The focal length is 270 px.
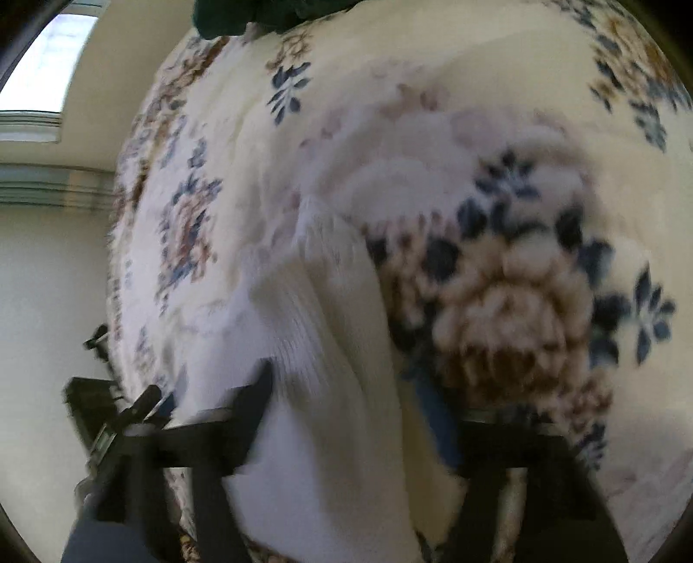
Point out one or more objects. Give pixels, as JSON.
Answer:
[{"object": "bright window", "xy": [39, 69]}, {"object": "blanket", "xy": [476, 151]}]

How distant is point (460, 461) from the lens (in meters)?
0.062

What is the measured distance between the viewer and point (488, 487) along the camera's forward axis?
0.050 m
